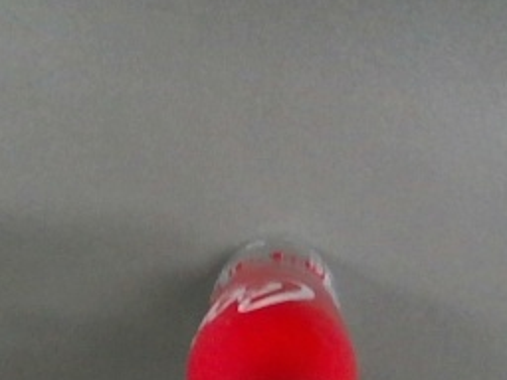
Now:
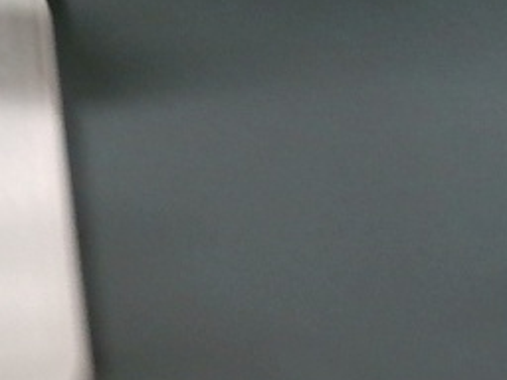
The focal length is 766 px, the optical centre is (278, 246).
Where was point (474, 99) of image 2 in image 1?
[298, 95]
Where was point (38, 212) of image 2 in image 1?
out of view
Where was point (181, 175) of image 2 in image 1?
out of view
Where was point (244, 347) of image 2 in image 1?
out of view
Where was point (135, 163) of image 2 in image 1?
out of view
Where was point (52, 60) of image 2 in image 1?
out of view
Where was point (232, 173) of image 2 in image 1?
out of view
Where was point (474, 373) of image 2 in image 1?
out of view
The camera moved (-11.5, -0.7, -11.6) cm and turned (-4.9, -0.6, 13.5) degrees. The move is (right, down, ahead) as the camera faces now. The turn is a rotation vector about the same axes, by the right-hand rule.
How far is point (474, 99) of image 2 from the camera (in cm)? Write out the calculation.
Match in image 1: (298, 95)
Lens distortion: small
Corrected for the turn = (298, 95) rotated by (4.9, 0.6, -13.5) degrees = (262, 25)
Parallax in x = 262 - 474 = -212 px
Pixels from centre = 262 - 278 = -16 px
Depth = (focal length × move right - pixels from centre × move ahead) / parallax = (766 × (-11.5) - (-16) × (-11.6)) / (-212) = (-8809 - 185.6) / (-212) = -8994.6 / (-212) = 42.4 cm
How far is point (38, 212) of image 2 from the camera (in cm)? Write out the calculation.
Match in image 1: out of view, so can't triangulate
Depth by eye ≈ 42.8 cm
